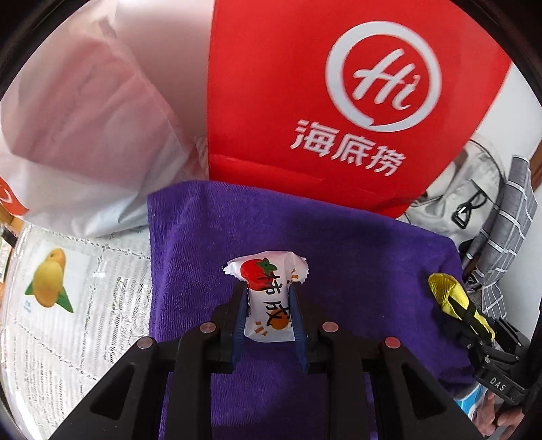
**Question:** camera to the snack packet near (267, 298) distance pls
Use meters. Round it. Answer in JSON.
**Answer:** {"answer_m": 0.11}

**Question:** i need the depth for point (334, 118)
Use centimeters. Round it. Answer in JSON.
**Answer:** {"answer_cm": 12}

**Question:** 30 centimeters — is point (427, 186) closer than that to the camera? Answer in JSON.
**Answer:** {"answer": true}

